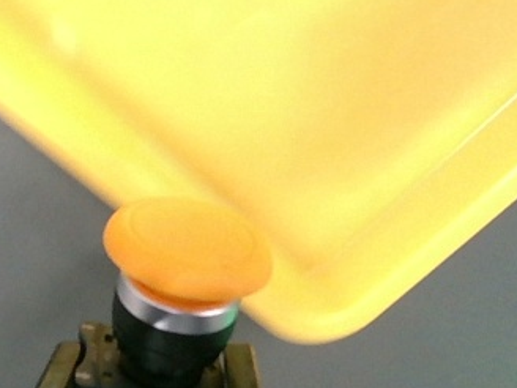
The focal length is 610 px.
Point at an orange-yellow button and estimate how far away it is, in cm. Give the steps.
Location: (193, 254)
Opposite edges: (107, 253), (270, 253)
Apparent span = 270 - 107 = 163 px
Physical span ≈ 3.7 cm
Distance = focal length · physical span / apparent span = 610 · 3.7 / 163 = 13.8 cm
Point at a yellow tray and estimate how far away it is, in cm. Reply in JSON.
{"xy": [339, 14], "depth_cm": 27.6}
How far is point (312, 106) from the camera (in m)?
0.291
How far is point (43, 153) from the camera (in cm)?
29.3
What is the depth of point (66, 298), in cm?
32.4
